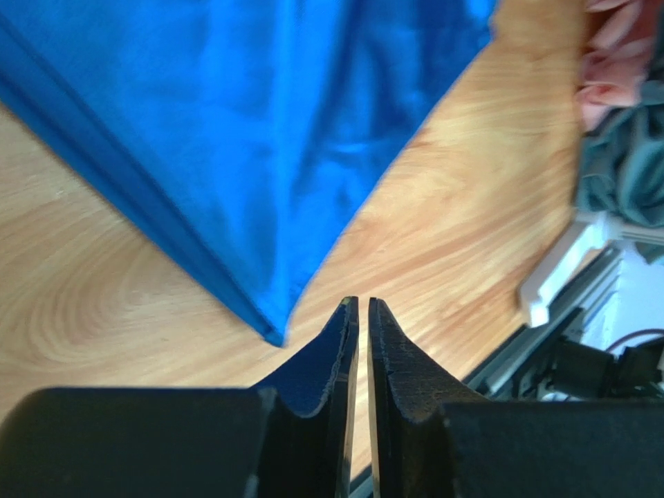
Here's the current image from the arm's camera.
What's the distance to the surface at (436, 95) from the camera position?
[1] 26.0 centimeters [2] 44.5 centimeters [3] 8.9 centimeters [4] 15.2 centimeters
1
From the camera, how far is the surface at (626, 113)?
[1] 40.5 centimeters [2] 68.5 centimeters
1
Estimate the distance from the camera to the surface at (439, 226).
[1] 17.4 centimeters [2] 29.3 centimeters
2
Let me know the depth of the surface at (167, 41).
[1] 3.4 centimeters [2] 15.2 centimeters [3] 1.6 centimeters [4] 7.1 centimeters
2
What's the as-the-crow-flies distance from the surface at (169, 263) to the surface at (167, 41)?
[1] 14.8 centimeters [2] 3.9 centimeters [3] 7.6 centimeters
3
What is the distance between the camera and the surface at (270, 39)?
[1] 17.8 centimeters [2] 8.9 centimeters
1
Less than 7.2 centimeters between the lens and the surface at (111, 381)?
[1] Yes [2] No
2
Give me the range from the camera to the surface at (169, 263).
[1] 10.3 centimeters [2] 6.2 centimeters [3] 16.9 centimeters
3
